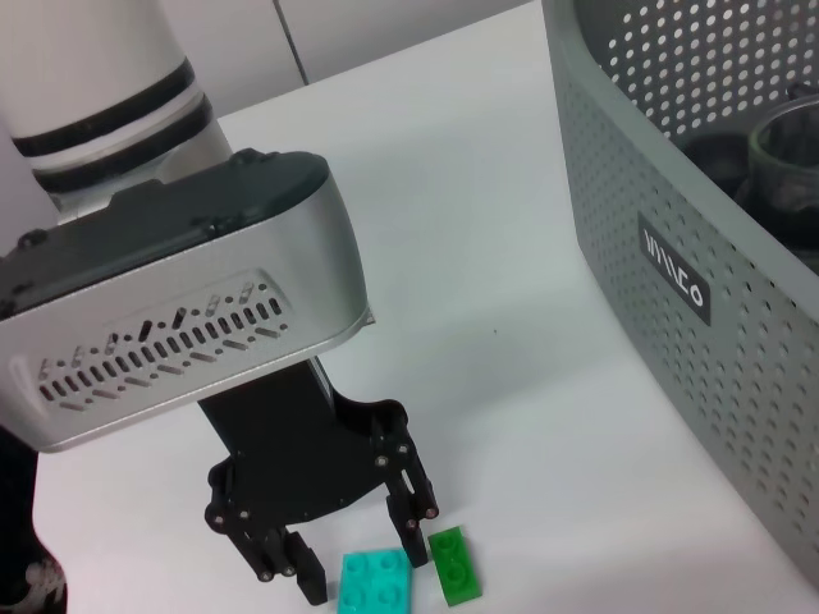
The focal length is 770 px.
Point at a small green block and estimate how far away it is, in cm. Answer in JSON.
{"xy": [451, 553], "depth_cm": 34.9}
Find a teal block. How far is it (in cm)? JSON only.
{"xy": [376, 578], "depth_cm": 35.0}
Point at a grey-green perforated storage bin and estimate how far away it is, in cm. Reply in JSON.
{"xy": [655, 73], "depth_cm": 45.2}
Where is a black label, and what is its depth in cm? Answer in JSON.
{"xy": [686, 282], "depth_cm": 30.0}
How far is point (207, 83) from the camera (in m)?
0.75
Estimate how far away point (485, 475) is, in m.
0.38
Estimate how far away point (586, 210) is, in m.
0.41
